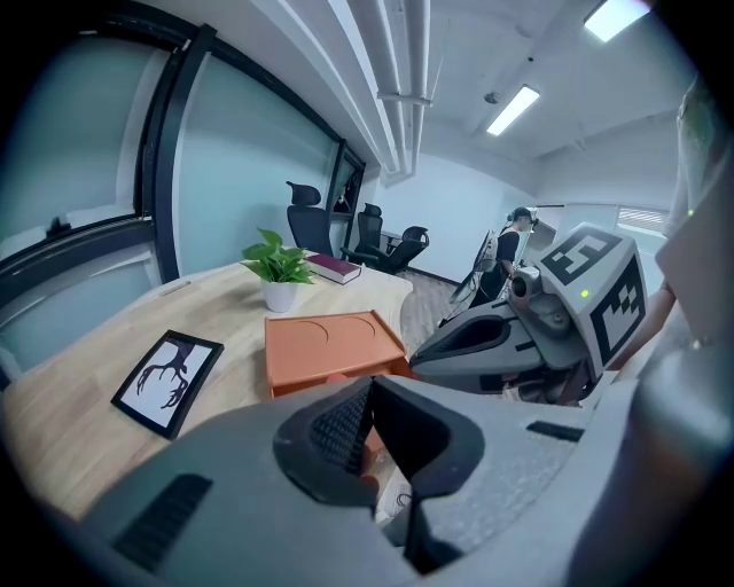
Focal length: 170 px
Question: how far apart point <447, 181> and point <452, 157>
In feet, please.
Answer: 1.7

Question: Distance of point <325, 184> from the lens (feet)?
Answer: 5.6

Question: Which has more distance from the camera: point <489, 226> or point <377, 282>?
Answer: point <489, 226>

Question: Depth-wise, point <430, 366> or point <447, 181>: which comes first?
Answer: point <430, 366>

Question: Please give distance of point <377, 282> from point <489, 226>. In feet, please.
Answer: 11.5

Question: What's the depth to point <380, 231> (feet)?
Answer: 8.5

